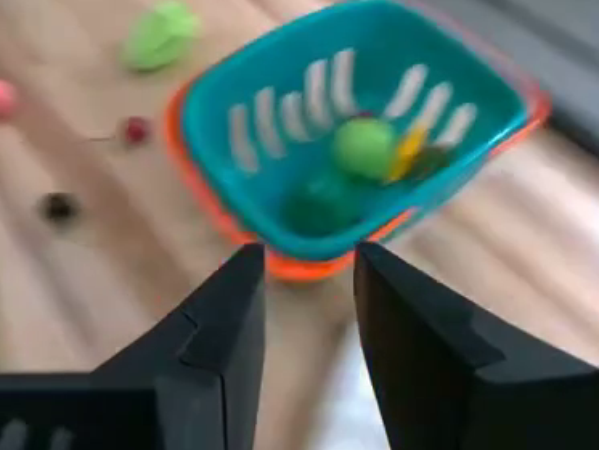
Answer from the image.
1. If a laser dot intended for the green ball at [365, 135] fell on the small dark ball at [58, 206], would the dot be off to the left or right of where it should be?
left
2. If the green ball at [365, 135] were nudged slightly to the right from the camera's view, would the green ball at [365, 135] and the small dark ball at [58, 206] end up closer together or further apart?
further apart
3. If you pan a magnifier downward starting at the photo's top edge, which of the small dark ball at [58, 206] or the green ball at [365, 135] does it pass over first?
the green ball
